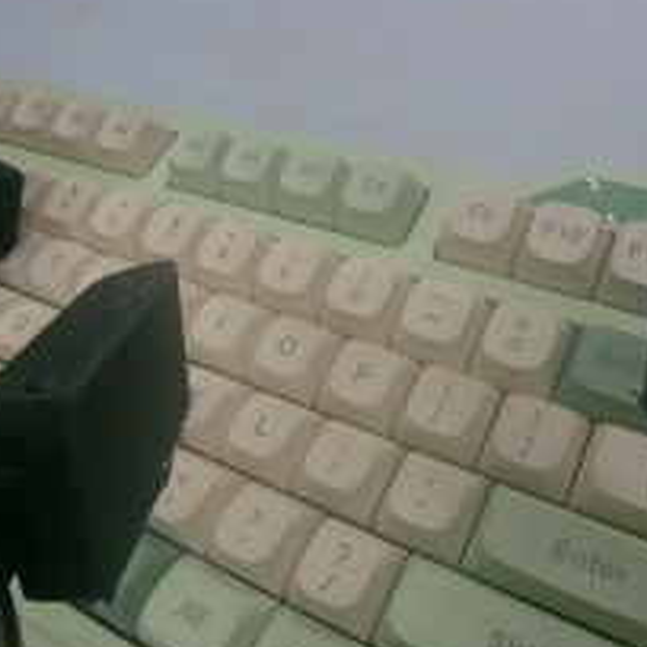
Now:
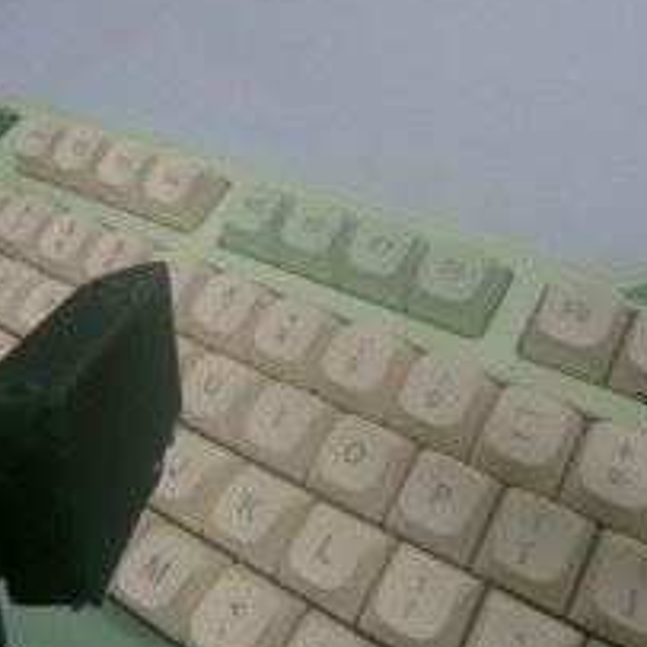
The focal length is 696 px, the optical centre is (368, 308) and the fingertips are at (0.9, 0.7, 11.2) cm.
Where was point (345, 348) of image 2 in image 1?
[278, 259]
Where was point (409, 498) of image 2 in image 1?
[336, 379]
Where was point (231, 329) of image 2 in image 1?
[177, 252]
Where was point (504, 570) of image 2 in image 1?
[419, 431]
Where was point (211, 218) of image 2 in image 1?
[160, 163]
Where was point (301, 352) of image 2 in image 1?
[239, 265]
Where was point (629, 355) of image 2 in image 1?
[528, 247]
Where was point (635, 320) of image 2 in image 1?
[533, 217]
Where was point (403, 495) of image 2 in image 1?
[330, 377]
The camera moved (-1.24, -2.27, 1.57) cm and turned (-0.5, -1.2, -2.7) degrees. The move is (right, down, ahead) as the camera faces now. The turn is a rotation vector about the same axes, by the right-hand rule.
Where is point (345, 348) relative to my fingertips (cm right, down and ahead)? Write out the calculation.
Match in image 1: (278, 259)
Lens distortion: small
Without the rotation = (278, 259) rotated by (0.5, 1.2, 2.7) degrees = (295, 249)
Shift in y = 249 - 348 = -99 px
Pixels from centre = 249 - 308 = -59 px
Depth = (focal length * move down - pixels from centre * move ahead) / shift = (696 * (-2.27) - (-59) * 1.57) / (-99) = (-1579.92 - (-92.63)) / (-99) = -1487.29 / (-99) = 15.0 cm
Right of the camera = (x - centre x) * depth / focal length = (345 - 368) * 15.0 / 696 = -0.5 cm
Down from the camera = (y - centre y) * depth / focal length = (348 - 308) * 15.0 / 696 = 0.9 cm
Offset = (right, down, depth) - fingertips = (-0.5, 0.9, 15.0) - (0.9, 0.7, 11.2) = (-1.4, 0.2, 3.8) cm
Would closing now pinch that exact spot? no
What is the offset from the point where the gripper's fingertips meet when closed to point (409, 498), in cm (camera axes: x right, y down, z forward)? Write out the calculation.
Match in image 1: (336, 379)
Lens distortion: small
Without the rotation = (336, 379) rotated by (0.5, 1.2, 2.7) degrees = (347, 372)
Shift in y = 372 - 498 = -126 px
Pixels from centre = 372 - 308 = 64 px
Depth = (focal length * move down - pixels from centre * move ahead) / shift = (696 * (-2.27) - 64 * 1.57) / (-126) = (-1579.92 - 100.48) / (-126) = -1680.4 / (-126) = 13.3 cm
Right of the camera = (x - centre x) * depth / focal length = (409 - 368) * 13.3 / 696 = 0.8 cm
Down from the camera = (y - centre y) * depth / focal length = (498 - 308) * 13.3 / 696 = 3.6 cm
Offset = (right, down, depth) - fingertips = (0.8, 3.6, 13.3) - (0.9, 0.7, 11.2) = (-0.1, 2.9, 2.1) cm
Would closing now pinch that exact spot? no
